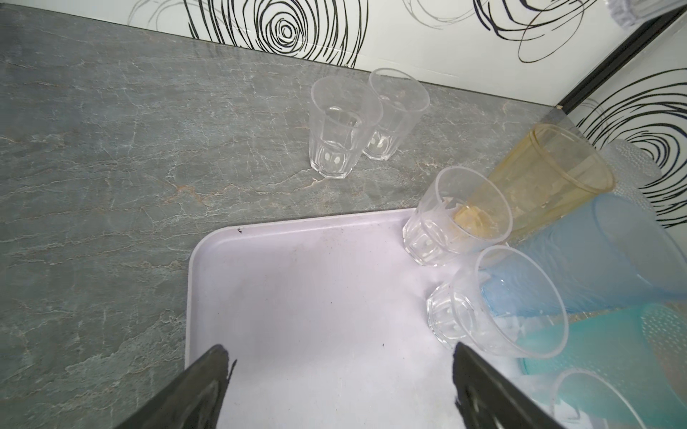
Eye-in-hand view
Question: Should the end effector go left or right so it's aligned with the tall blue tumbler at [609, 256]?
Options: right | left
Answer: right

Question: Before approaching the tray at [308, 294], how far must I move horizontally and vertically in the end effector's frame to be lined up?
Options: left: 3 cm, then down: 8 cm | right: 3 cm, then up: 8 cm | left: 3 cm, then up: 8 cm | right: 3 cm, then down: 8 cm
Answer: left: 3 cm, then down: 8 cm

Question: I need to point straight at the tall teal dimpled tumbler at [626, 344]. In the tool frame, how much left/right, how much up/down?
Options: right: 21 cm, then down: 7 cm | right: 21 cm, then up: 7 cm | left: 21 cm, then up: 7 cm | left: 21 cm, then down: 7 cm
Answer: right: 21 cm, then down: 7 cm

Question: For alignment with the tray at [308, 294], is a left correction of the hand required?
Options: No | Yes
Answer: Yes

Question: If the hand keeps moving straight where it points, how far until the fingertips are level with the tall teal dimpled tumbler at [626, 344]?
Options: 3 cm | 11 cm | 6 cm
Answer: 6 cm

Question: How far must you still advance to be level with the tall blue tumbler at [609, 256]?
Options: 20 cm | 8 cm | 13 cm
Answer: 8 cm

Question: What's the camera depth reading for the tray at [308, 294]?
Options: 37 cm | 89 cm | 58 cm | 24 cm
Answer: 24 cm

